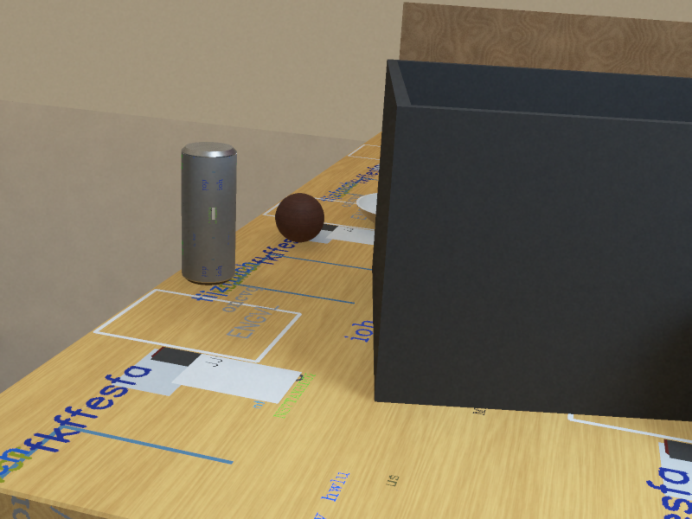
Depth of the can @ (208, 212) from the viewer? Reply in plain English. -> The can @ (208, 212) sits about 80.9 centimetres away.
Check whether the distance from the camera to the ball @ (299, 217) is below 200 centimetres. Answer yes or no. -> Yes
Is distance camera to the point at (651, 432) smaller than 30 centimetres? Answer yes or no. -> No
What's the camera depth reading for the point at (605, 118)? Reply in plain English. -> About 56.1 centimetres.
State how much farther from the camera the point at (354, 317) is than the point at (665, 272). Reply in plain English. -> Just about 18.7 centimetres.
